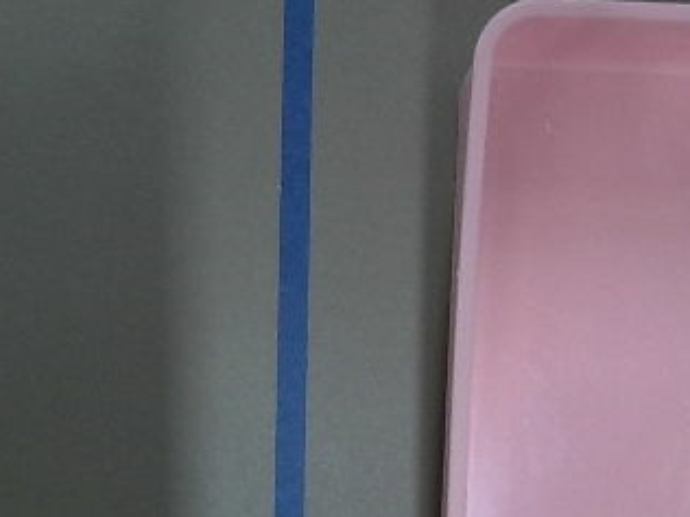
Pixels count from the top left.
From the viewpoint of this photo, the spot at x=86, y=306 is 33.9 cm away.
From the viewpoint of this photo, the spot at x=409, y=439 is 34.6 cm away.
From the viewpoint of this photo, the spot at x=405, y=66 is 32.7 cm away.
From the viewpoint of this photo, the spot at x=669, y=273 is 33.4 cm away.
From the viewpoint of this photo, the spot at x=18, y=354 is 34.1 cm away.
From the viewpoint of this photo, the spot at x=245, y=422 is 34.5 cm away.
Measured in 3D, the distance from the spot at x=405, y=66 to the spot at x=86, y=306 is 13.3 cm.
